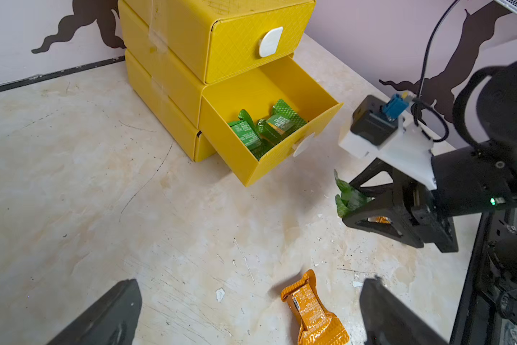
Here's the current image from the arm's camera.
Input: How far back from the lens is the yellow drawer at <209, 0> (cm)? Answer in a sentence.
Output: The yellow drawer at <209, 0> has a depth from the camera of 25.2 cm.
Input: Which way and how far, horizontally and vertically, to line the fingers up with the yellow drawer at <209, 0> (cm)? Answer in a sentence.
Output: In the plane at right angles to the fingers, the tool must move to align with the yellow drawer at <209, 0> by 3.6 cm left and 11.1 cm up.
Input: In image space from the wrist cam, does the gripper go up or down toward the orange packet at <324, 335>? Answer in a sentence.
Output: In my own camera frame, to point at the orange packet at <324, 335> I have to go down.
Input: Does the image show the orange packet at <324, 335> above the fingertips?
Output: No.
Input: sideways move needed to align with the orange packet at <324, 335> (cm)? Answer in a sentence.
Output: The lateral shift required before the jaws line up with the orange packet at <324, 335> is 9.7 cm right.
